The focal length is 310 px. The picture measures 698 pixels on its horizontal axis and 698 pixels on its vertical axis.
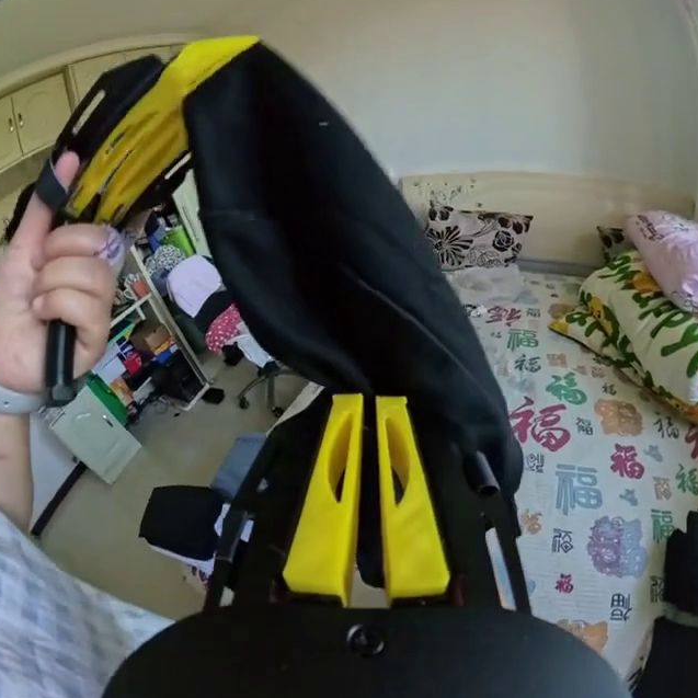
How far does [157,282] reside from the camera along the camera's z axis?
2064 mm

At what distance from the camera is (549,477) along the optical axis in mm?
704

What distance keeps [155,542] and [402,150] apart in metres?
2.41

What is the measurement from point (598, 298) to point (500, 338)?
497 millimetres

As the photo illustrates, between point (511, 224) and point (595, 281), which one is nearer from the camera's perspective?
point (595, 281)

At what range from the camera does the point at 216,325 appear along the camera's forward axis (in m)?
1.76

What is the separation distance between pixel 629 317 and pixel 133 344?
10.402 feet

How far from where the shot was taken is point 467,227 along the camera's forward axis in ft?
5.63

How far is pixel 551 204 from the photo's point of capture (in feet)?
5.01

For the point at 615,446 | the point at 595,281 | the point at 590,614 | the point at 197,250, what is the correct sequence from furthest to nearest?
the point at 197,250 → the point at 595,281 → the point at 615,446 → the point at 590,614

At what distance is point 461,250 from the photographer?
5.702 ft

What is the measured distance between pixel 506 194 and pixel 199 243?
7.130 feet

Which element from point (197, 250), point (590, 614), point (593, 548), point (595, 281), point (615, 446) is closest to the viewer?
point (590, 614)

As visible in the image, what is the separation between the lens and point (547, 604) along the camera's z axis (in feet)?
1.44

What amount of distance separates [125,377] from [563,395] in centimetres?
296.4

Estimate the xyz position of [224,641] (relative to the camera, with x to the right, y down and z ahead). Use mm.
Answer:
(-24, 50, 36)

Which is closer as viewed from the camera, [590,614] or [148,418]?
[590,614]

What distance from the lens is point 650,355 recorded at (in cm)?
75.8

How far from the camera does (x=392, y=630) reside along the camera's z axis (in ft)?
0.12

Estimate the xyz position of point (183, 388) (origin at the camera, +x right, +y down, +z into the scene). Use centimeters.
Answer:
(-134.5, 27.5, 230.0)

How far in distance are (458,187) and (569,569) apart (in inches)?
82.22

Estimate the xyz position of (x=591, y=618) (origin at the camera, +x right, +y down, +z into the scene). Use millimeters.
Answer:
(546, 582, 368)

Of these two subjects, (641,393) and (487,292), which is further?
(487,292)
